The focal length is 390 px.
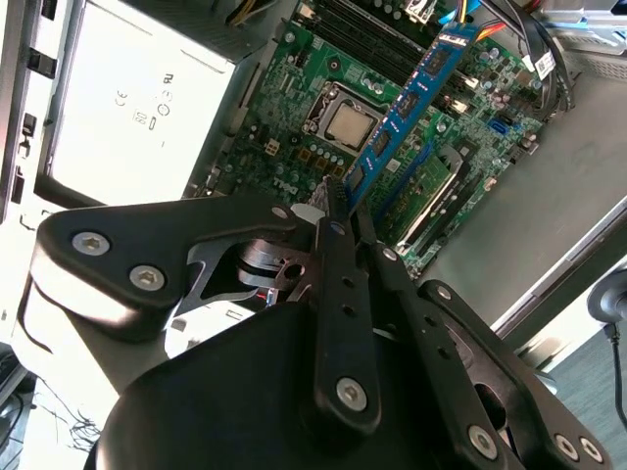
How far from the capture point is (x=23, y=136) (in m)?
0.212

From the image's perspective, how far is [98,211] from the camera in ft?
0.272

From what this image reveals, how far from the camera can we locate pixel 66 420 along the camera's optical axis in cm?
174.8

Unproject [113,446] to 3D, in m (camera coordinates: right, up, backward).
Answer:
(-0.027, -0.029, -0.053)

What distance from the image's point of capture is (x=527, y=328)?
10.47 inches

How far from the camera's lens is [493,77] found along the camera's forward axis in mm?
331

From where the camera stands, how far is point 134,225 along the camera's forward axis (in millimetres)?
85

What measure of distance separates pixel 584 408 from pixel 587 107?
7.266 feet

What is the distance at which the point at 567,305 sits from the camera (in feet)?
0.835

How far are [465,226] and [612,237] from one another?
0.551 feet

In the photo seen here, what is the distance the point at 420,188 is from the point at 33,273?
0.999 ft

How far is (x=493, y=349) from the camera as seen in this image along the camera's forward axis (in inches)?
4.08

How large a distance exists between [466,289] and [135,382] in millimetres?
347

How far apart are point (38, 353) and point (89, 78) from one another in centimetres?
17.4

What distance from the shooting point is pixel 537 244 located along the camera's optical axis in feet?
1.001

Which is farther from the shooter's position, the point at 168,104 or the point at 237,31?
the point at 237,31

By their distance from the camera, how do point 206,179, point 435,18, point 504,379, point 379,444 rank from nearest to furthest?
point 379,444, point 504,379, point 435,18, point 206,179

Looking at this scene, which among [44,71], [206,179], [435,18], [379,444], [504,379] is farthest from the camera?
[206,179]

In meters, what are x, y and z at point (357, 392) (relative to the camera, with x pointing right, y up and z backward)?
(0.008, -0.028, -0.067)

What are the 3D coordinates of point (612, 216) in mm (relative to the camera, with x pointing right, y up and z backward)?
(183, 9, -234)

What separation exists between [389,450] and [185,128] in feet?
0.654

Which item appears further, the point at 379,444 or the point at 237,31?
the point at 237,31

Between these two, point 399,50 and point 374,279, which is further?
point 399,50
